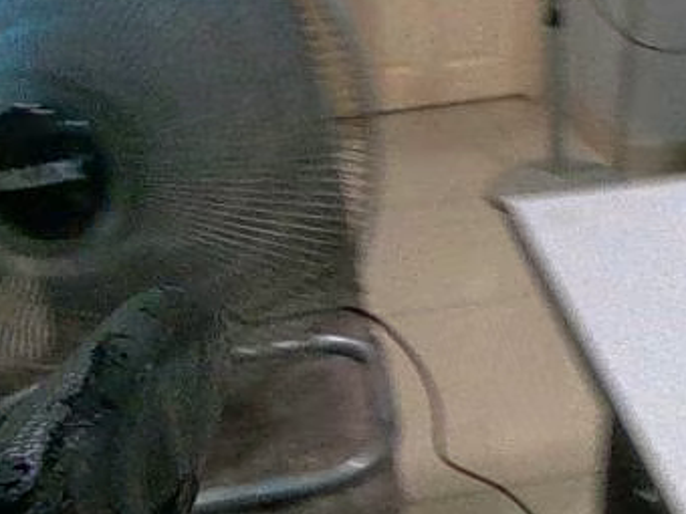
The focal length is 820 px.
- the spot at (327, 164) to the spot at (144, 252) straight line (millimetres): 141
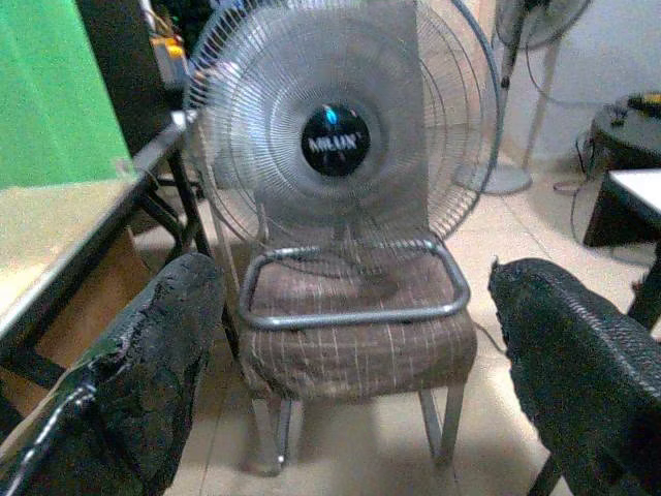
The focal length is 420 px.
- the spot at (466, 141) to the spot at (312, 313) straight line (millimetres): 355
